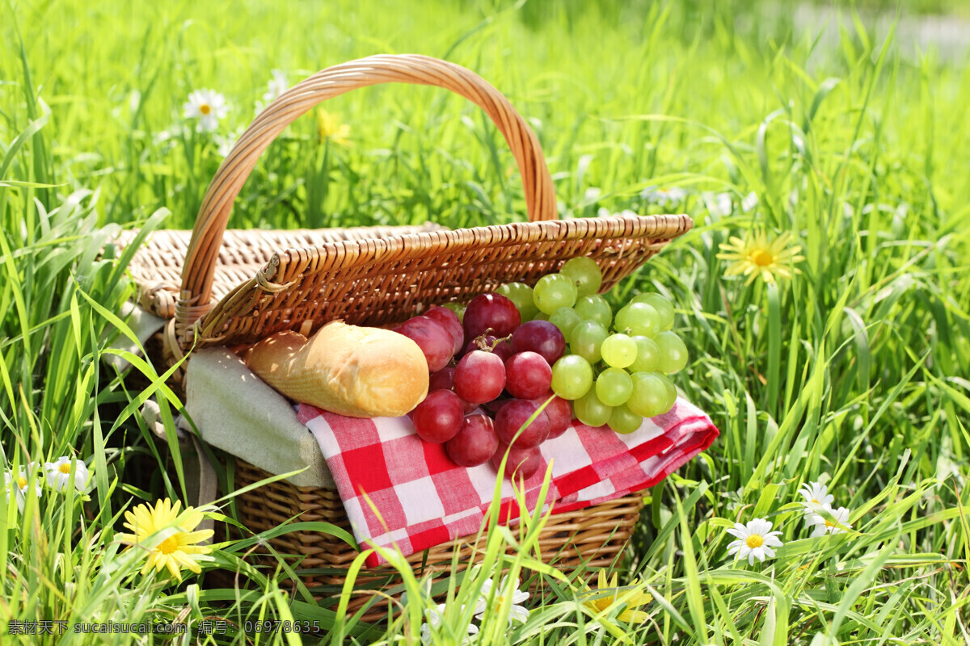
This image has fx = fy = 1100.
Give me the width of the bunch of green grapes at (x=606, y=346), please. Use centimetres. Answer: ~11.3 cm
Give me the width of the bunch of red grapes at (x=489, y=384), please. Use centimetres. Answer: ~13.2 cm
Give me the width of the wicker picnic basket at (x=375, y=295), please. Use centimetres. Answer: ~42.3 cm
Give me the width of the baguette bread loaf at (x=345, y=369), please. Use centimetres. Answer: ~6.2 cm
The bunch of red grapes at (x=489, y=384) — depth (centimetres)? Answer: ~80.5 cm
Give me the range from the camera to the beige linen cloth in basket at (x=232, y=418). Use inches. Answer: ~32.4 in
